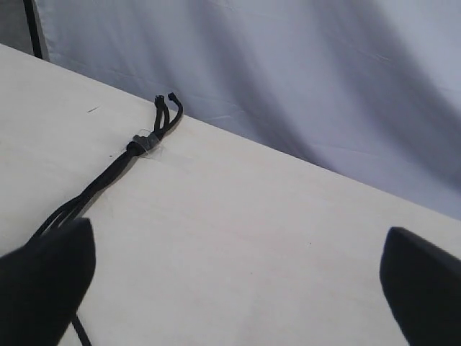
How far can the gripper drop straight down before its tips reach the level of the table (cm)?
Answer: 25.7 centimetres.
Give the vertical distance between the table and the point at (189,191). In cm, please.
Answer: 0.0 centimetres.
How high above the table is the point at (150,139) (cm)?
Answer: 1.6 centimetres.
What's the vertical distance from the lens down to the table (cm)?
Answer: 36.1 centimetres.
